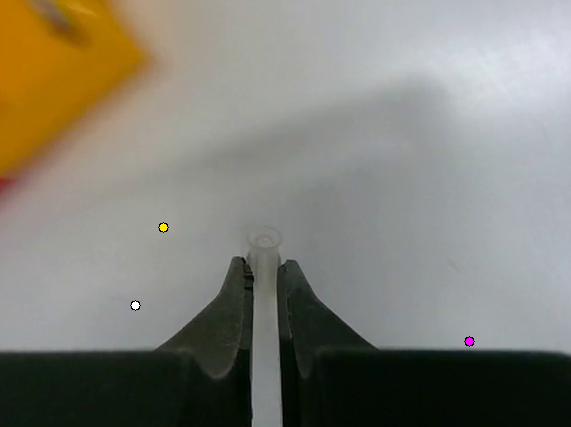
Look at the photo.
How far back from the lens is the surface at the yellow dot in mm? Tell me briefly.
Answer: 255 mm from the camera.
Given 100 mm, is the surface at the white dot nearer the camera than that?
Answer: no
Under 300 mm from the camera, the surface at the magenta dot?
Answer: yes
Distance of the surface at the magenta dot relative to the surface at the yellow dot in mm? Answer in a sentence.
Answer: They're about 169 mm apart.
